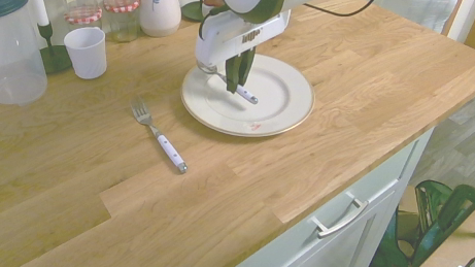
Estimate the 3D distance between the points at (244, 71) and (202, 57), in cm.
12.9
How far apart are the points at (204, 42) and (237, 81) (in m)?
0.146
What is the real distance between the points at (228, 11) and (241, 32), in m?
0.049
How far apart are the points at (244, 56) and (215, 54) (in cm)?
9.7
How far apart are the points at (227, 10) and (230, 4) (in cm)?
12.5
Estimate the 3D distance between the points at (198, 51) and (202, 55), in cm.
1.1
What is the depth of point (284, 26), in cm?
74.9
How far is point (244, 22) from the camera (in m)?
0.661
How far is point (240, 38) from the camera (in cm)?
68.1
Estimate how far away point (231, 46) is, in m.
0.675
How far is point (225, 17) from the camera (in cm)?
64.5
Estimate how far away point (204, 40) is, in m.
0.642
